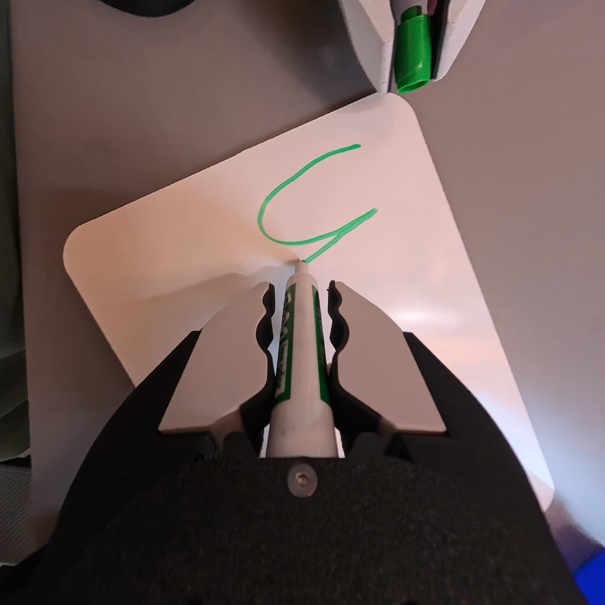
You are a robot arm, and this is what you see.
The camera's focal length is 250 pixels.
> I need the actual distance from the surface at (450,245) to the green-labelled marker at (299,376), not the on-screen one. Give it in millimeters. Return JSON.
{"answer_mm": 150}
> Depth estimate for the green-labelled marker at (299,376), please. Give it in millimeters. Return JSON.
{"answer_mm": 75}
> Does the whiteboard at (164,262) lie farther from the camera than the surface at (561,341)? Return JSON.
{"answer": false}
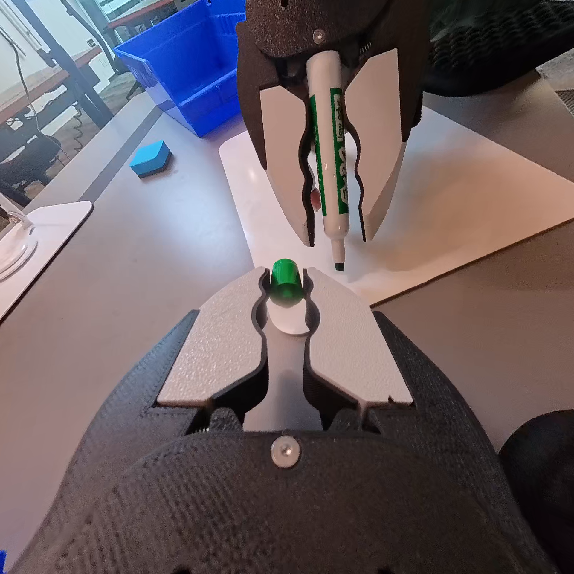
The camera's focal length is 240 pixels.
> I need the actual distance from the whiteboard at (435,186) to the green marker cap at (285,287), not the on-screen one. Give it in millimeters. Return JSON.
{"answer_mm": 169}
> Depth estimate for the green marker cap at (285,287), please. Give it in millimeters. Return JSON.
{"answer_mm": 123}
> Does the blue bin at (186,68) lie farther from the camera than the blue eraser block at (150,158)? Return JSON.
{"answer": true}
